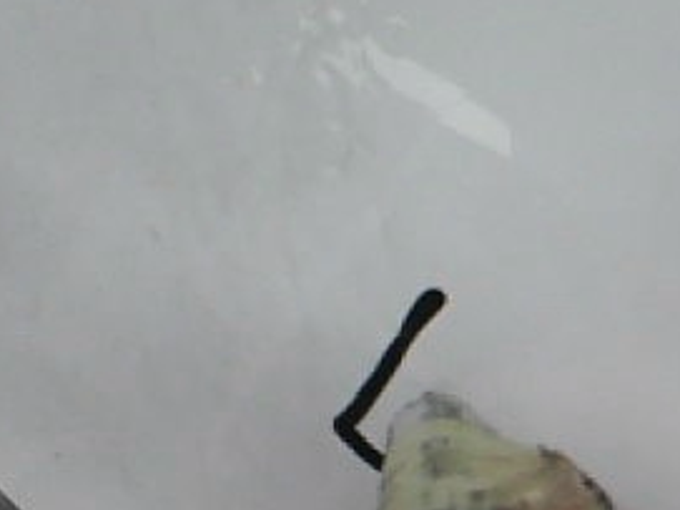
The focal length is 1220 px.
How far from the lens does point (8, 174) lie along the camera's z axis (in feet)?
0.859

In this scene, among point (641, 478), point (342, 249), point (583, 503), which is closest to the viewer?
point (583, 503)

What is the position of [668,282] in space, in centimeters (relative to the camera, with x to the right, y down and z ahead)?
(4.9, 0.4, 18.0)

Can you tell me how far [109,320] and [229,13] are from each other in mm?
64

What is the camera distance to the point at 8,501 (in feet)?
0.872

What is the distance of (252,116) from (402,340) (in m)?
0.050

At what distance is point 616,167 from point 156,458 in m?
0.108

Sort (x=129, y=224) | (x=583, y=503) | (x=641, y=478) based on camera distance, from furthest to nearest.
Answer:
1. (x=129, y=224)
2. (x=641, y=478)
3. (x=583, y=503)

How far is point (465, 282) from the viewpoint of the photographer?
201 mm

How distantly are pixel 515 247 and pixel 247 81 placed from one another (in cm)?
6.2

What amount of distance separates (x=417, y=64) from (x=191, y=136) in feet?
0.163

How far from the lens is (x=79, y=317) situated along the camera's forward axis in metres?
0.251

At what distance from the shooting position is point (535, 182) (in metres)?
0.193

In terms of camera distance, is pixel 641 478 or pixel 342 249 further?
pixel 342 249

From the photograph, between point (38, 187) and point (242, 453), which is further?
point (38, 187)

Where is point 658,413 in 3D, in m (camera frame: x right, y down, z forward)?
(0.048, 0.024, 0.182)

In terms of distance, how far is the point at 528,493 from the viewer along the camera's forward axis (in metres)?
0.126

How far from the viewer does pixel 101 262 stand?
247 millimetres

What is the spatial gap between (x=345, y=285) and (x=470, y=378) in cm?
2.9

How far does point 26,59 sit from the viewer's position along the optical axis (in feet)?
0.846

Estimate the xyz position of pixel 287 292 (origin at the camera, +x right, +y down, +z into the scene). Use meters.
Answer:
(-0.009, 0.007, 0.222)

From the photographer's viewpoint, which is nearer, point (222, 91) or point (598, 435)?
point (598, 435)

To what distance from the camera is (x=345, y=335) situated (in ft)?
0.705
